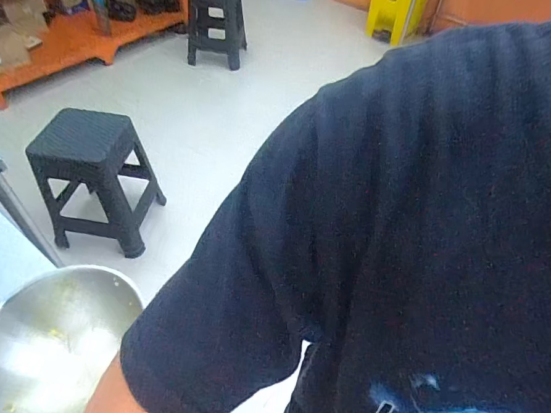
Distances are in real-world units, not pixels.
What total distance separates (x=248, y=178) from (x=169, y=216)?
5.523 feet

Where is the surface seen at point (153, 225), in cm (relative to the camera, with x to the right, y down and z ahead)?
(-56.2, 8.7, 174.2)

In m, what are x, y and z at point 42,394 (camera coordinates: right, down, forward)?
(-0.274, 0.222, 0.443)

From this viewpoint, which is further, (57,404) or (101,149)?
(101,149)

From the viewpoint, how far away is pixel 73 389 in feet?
1.54

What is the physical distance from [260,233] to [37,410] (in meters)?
0.40

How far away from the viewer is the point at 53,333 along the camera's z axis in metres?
0.52

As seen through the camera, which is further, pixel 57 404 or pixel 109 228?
pixel 109 228

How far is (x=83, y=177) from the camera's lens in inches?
56.75

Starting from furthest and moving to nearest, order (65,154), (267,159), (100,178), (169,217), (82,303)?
(169,217)
(100,178)
(65,154)
(82,303)
(267,159)

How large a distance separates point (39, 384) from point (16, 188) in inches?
93.59

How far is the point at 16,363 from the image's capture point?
0.42m

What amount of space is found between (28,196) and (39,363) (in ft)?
7.60

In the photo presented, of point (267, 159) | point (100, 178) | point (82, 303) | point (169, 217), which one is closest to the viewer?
point (267, 159)

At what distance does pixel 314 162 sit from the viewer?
0.22 metres

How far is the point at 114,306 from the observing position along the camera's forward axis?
1.702 feet

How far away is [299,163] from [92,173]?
1.42 metres

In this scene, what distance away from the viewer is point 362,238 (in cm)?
21.9

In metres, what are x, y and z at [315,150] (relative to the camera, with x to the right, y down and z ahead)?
(0.023, -0.033, 0.219)

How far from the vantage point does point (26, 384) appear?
0.43 metres

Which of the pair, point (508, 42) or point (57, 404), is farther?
point (57, 404)

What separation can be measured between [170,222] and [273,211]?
168.5cm

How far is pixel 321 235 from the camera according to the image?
225 mm
